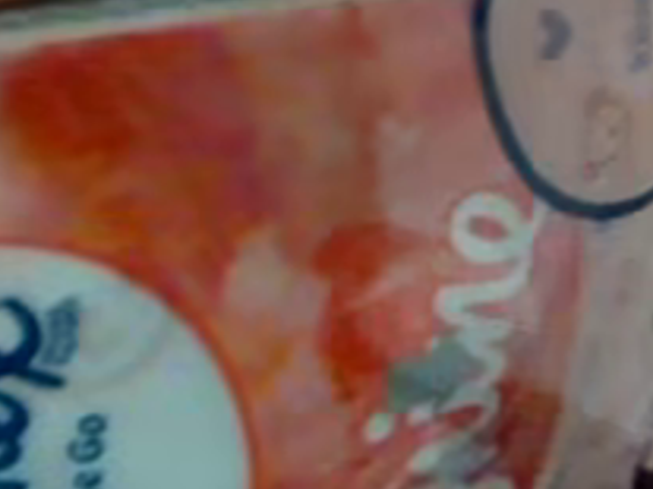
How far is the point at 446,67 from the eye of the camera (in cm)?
6.3

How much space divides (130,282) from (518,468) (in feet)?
0.114

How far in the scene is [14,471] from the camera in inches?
2.32

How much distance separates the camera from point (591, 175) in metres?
0.071

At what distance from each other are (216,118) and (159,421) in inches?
0.74

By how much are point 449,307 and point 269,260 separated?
1.4 centimetres

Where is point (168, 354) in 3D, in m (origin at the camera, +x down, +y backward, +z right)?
(0.006, -0.060, -0.009)

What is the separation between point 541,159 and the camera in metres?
0.069

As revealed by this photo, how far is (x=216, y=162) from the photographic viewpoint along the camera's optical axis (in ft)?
0.187

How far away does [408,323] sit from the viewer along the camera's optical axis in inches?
2.66

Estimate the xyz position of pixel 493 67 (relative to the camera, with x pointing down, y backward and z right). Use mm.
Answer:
(-11, -64, 10)

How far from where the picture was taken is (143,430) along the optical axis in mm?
62

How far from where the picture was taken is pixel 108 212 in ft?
0.181

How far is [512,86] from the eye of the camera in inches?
2.57

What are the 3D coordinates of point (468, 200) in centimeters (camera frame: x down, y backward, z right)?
(-0.3, -6.7, 0.8)

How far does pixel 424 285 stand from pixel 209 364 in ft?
0.048
